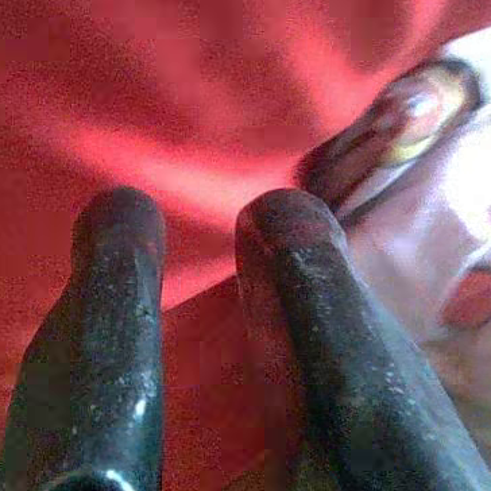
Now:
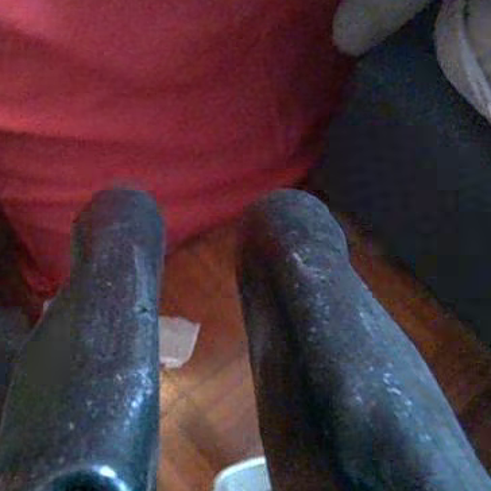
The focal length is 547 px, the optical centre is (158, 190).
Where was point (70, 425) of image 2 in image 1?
on the gripper
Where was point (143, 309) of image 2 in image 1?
on the gripper
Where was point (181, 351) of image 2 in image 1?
out of view
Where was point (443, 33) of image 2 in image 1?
hidden
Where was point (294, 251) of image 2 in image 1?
on the gripper
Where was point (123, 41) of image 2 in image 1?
hidden
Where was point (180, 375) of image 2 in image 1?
out of view
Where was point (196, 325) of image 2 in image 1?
out of view
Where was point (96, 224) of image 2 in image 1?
on the gripper
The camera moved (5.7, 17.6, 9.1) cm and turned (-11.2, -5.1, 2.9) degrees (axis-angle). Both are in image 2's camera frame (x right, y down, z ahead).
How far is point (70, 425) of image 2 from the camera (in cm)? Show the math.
In image 1: it moves with the camera, so can't triangulate
Depth by eye ≈ 5.5 cm
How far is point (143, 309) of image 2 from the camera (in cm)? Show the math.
In image 1: it moves with the camera, so can't triangulate
Depth by eye ≈ 6.8 cm
